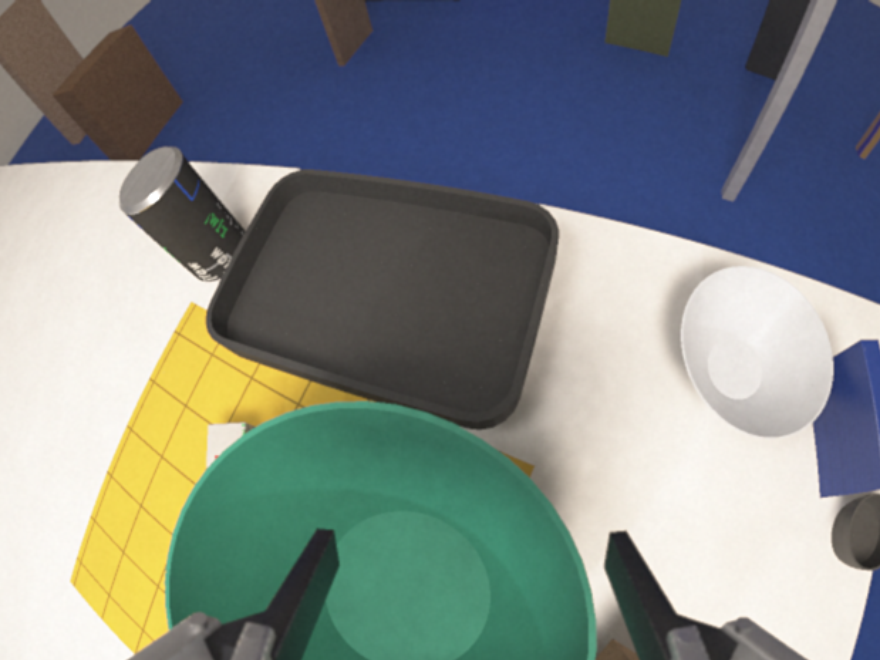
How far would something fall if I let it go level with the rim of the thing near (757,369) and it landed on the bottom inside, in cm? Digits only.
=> 4.5
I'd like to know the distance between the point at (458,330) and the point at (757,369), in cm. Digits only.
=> 23.0
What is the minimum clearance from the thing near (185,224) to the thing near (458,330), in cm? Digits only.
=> 1.3
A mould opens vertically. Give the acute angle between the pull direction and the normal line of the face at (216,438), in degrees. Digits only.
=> 0
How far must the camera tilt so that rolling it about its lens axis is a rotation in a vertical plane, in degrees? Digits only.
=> 66
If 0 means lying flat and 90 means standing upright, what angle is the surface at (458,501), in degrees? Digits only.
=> 57
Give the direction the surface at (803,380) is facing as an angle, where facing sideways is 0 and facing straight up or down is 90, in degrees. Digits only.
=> 39
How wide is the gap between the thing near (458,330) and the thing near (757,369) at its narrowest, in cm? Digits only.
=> 9.4
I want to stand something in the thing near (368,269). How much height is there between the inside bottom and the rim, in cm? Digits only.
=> 2.5
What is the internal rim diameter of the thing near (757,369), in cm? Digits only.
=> 12.1
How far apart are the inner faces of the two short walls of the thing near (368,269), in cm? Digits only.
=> 24.6
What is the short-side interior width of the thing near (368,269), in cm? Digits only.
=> 16.1
